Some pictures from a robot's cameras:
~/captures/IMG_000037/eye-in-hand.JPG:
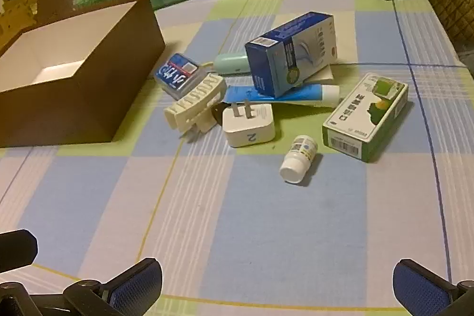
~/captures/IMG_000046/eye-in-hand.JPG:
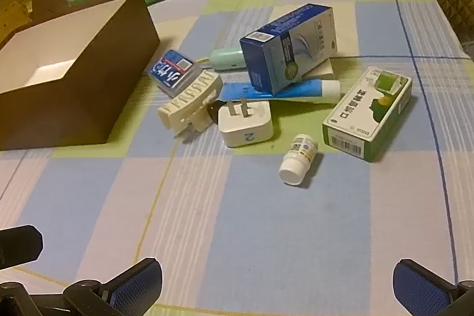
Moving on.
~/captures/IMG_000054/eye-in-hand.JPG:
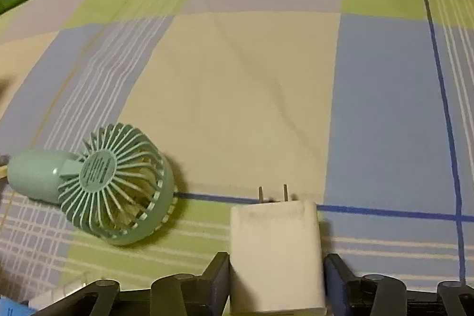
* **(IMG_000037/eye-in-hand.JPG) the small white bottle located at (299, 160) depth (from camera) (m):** 0.361
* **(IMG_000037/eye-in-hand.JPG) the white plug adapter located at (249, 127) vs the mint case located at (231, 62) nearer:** white plug adapter
